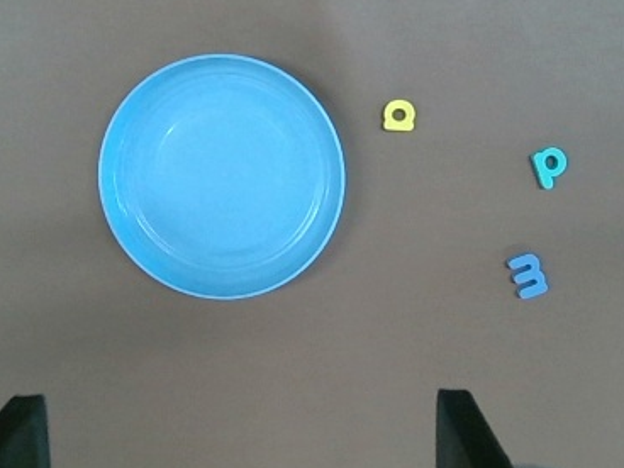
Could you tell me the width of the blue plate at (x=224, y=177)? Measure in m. 0.198m
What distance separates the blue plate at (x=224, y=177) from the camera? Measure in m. 0.544m
